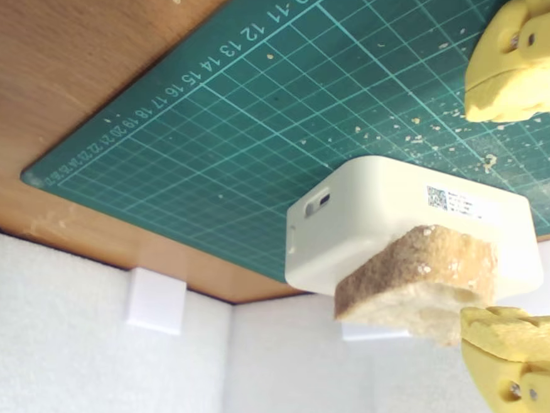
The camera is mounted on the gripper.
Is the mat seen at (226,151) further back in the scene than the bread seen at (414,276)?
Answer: yes
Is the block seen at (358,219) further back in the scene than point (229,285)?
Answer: no
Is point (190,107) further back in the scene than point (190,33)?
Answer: yes
